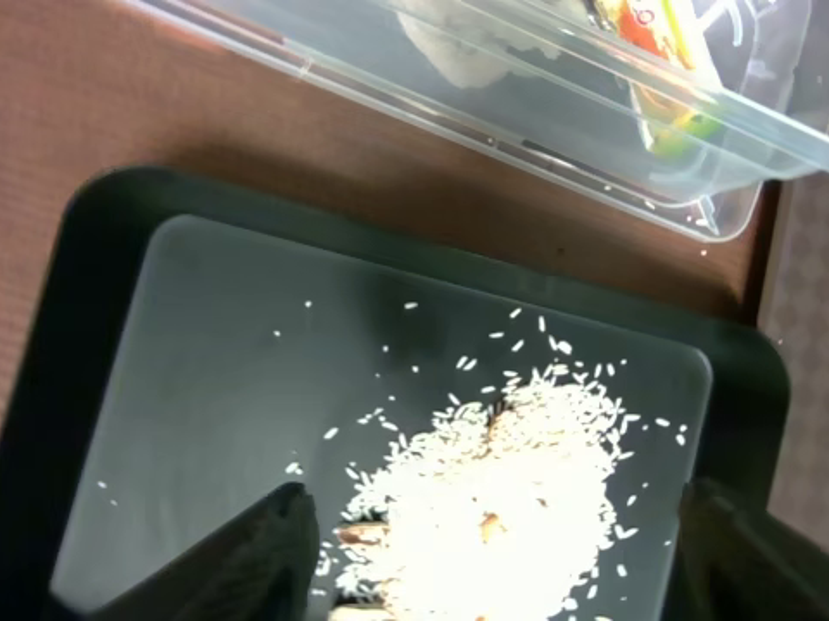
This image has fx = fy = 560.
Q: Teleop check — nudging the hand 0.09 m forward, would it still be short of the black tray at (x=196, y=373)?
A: Yep.
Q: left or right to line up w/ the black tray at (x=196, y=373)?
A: Left.
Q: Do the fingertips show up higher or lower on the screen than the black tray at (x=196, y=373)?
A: Lower.
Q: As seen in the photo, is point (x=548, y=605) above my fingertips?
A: Nope.
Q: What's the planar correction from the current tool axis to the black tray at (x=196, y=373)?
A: Left 0.115 m, then down 0.046 m.
